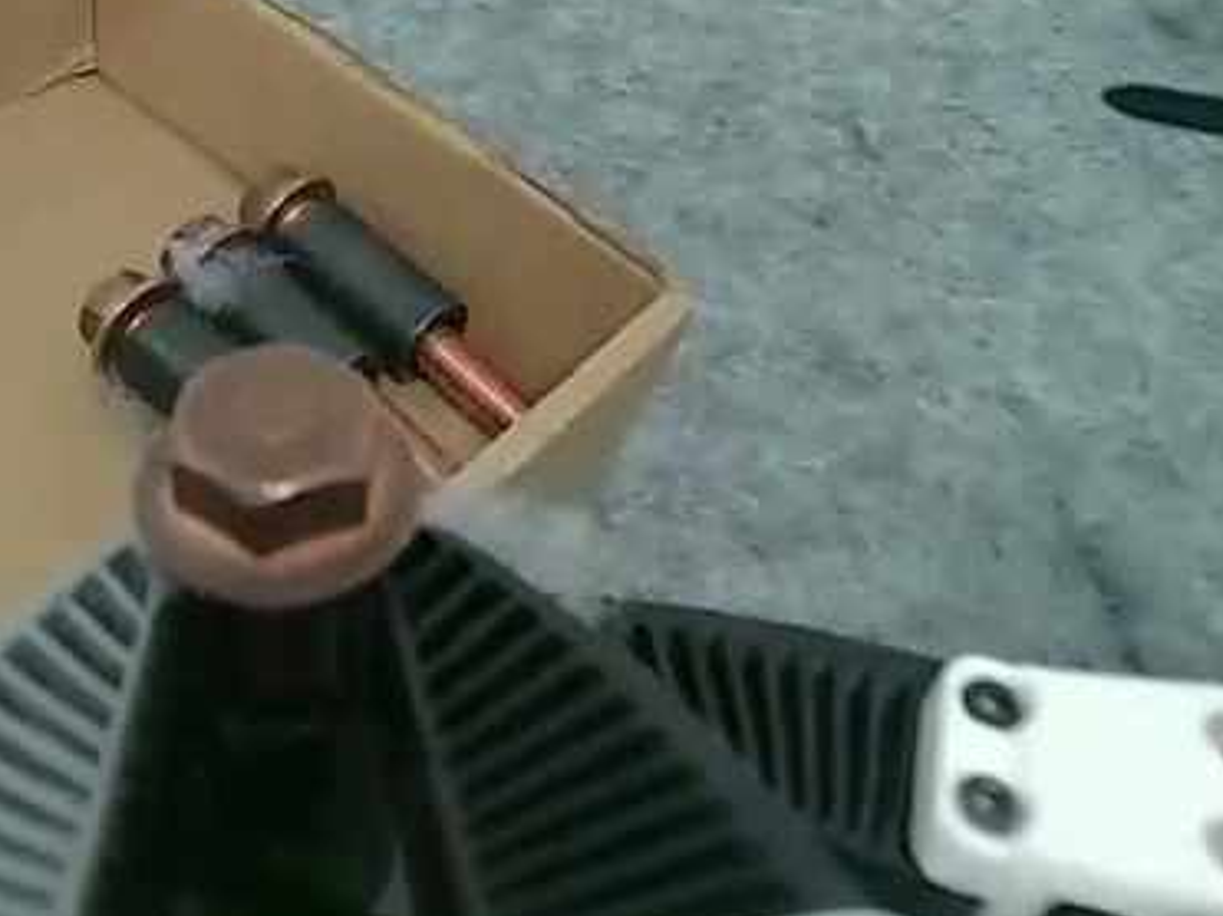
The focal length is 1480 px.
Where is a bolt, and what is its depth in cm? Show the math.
Pixel: (281, 469)
Edges: (217, 598), (351, 371)
Span in the image = √((351 - 217)² + (598 - 371)²) = 264 px
Actual span ≈ 1.9 cm
Depth = focal length × actual span / span in the image = 1480 × 1.9 / 264 = 10.7 cm
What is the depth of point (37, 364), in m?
0.253
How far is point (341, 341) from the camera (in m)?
0.249
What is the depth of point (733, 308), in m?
0.286
